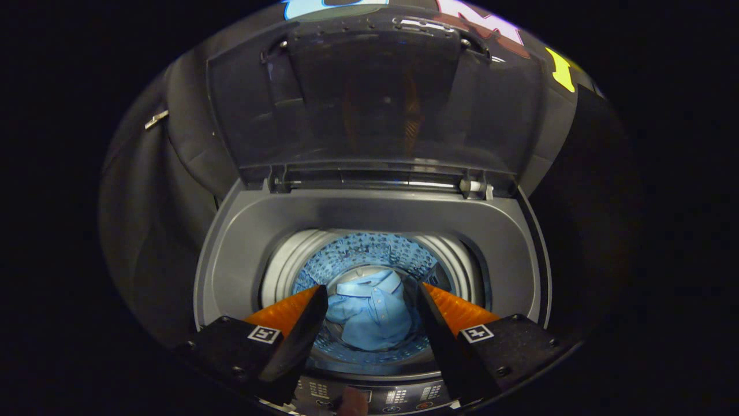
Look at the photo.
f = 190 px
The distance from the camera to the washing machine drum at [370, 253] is 23.2cm.
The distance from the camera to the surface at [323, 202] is 20.4cm.
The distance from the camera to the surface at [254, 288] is 18.2cm.
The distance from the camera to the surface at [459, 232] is 22.9cm.
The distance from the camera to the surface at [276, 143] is 18.1cm.
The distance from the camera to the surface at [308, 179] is 21.2cm.
